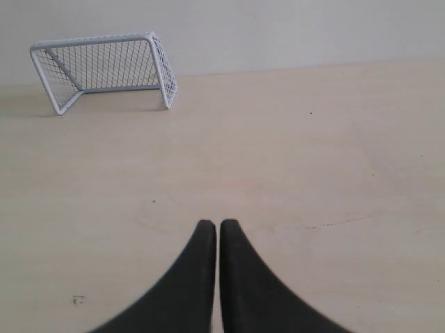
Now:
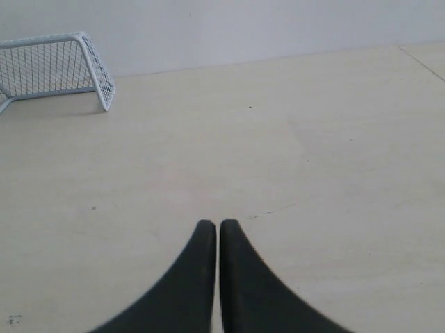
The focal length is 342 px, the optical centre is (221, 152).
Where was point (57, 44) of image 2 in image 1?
[128, 43]
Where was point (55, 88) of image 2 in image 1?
[122, 84]
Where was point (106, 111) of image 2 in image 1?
[167, 109]
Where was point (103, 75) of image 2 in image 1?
[167, 74]
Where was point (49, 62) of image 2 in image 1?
[119, 59]
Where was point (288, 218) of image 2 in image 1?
[348, 233]
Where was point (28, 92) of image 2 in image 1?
[97, 86]
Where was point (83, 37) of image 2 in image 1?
[153, 37]
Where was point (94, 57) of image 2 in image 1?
[161, 56]
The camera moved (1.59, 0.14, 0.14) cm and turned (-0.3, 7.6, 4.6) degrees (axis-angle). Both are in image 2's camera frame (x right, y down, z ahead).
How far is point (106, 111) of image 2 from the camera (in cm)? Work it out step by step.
In image 1: (167, 109)
Lens distortion: small
With the camera's turn undone = (167, 109) rotated by (0.3, -7.6, -4.6) degrees = (116, 112)
Disparity in x = 116 - 106 = 10 px
Pixels from centre = 116 - 221 = -105 px
Depth = (focal length * move right - pixels from centre * move ahead) / disparity = (342 * 1.59 - (-105) * 0.14) / 10 = (543.78 - (-14.7)) / 10 = 558.48 / 10 = 55.8 cm
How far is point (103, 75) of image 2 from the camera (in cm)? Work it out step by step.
In image 1: (167, 74)
Lens distortion: small
With the camera's turn undone = (167, 74) rotated by (0.3, -7.6, -4.6) degrees = (113, 76)
Disparity in x = 113 - 103 = 10 px
Pixels from centre = 113 - 221 = -108 px
Depth = (focal length * move right - pixels from centre * move ahead) / disparity = (342 * 1.59 - (-108) * 0.14) / 10 = (543.78 - (-15.12)) / 10 = 558.9 / 10 = 55.9 cm
